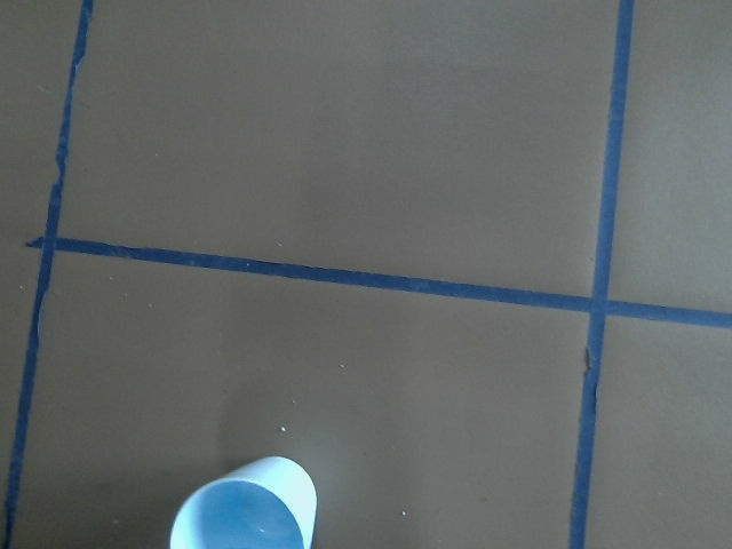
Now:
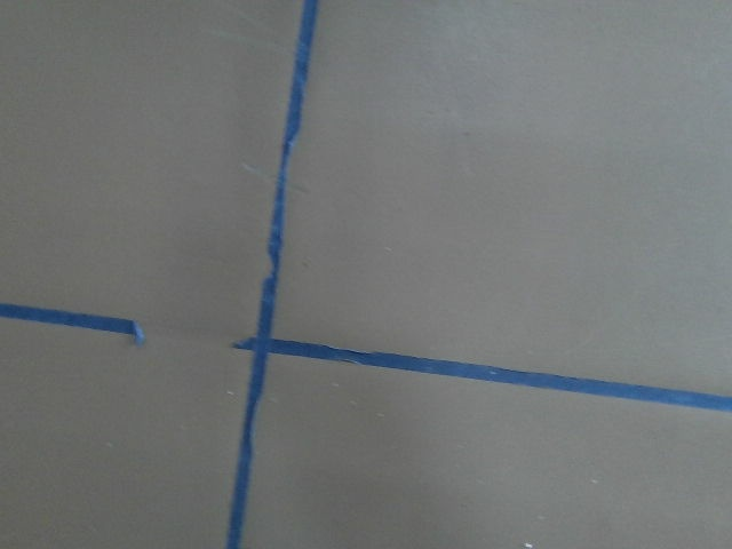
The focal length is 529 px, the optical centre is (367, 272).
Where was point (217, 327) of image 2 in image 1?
[12, 229]
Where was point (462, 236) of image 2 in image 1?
[222, 141]
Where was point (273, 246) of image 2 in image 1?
[60, 155]
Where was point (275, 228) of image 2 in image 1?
[62, 140]
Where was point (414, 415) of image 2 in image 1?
[179, 305]
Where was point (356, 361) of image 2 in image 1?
[129, 257]
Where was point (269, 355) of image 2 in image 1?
[55, 252]
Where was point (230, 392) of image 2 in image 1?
[21, 287]
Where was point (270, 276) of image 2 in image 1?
[57, 182]
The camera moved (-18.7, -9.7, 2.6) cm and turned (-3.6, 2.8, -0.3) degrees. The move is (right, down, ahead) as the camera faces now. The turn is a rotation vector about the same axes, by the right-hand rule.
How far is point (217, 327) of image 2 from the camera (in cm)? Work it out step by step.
Same point in image 1: (12, 229)
Lens distortion: small
Corrected for the turn = (12, 229) rotated by (3.6, -2.8, 0.3) degrees = (-29, 191)
Shift in x = -29 - 217 = -246 px
Pixels from centre = -29 - 367 = -396 px
Depth = (focal length · move right - pixels from centre · move ahead) / shift = (529 · (-18.7) - (-396) · 2.6) / (-246) = (-9892.3 - (-1029.6)) / (-246) = -8862.7 / (-246) = 36.0 cm
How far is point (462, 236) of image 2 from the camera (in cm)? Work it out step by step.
Same point in image 1: (222, 141)
Lens distortion: small
Corrected for the turn = (222, 141) rotated by (3.6, -2.8, 0.3) degrees = (192, 102)
Shift in x = 192 - 462 = -270 px
Pixels from centre = 192 - 367 = -175 px
Depth = (focal length · move right - pixels from centre · move ahead) / shift = (529 · (-18.7) - (-175) · 2.6) / (-270) = (-9892.3 - (-455)) / (-270) = -9437.3 / (-270) = 35.0 cm
